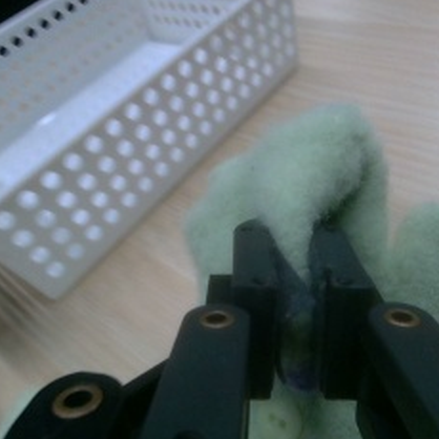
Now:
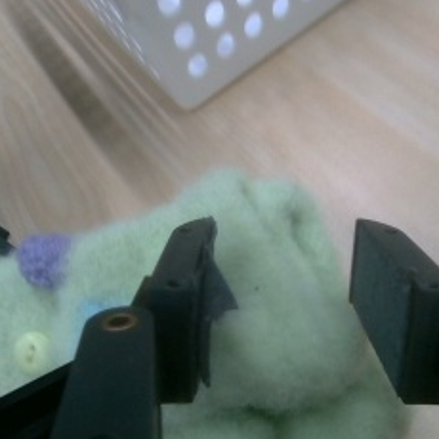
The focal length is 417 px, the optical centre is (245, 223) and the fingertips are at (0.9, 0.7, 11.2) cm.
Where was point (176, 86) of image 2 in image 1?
[43, 285]
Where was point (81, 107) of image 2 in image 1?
out of view
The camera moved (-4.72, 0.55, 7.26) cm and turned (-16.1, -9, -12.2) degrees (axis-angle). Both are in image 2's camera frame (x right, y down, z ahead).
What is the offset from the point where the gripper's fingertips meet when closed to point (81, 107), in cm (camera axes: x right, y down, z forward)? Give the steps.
Match in image 1: out of view, so can't triangulate
Depth by eye ≈ 21.9 cm
Right of the camera = (x - centre x) × depth / focal length = (81 - 245) × 21.9 / 417 = -8.6 cm
Down from the camera = (y - centre y) × depth / focal length = (107 - 223) × 21.9 / 417 = -6.1 cm
Offset = (right, down, depth) - fingertips = (-8.6, -6.1, 21.9) - (0.9, 0.7, 11.2) = (-9.5, -6.8, 10.7) cm
Between the fingers? no
